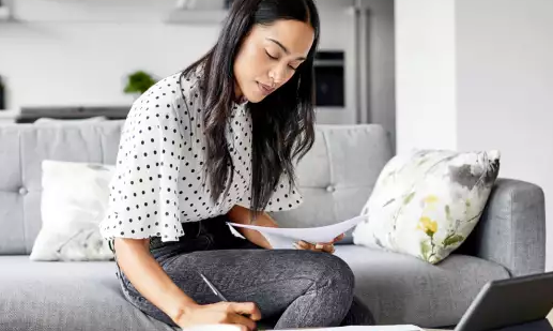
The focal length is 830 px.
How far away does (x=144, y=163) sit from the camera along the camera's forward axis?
1660 millimetres

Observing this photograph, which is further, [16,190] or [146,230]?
[16,190]

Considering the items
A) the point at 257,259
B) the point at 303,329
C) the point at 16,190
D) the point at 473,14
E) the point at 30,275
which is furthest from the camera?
the point at 473,14

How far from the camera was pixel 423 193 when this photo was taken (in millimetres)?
2510

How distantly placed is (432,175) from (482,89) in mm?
1921

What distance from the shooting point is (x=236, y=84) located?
182 centimetres

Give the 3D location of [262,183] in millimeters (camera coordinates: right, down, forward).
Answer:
(-34, 44, 2026)

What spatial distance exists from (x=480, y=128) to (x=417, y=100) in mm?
601

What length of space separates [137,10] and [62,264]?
16.1 feet

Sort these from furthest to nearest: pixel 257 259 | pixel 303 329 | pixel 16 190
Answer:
1. pixel 16 190
2. pixel 257 259
3. pixel 303 329

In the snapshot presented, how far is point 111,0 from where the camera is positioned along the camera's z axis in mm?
6965

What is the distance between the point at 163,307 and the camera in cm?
156

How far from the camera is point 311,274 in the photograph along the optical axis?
5.82 ft

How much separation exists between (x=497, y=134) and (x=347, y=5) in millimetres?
2479

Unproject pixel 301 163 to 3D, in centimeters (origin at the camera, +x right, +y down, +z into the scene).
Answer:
(8, -1, 287)

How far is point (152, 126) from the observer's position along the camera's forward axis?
1683mm

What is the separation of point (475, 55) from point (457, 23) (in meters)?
0.19

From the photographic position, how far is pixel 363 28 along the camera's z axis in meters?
6.45

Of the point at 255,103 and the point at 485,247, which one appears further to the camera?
the point at 485,247

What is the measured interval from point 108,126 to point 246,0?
1.23 metres

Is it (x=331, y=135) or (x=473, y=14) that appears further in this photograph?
(x=473, y=14)

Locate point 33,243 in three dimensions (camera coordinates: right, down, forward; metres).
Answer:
(-0.76, 0.25, 2.63)

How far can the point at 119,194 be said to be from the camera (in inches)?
65.8
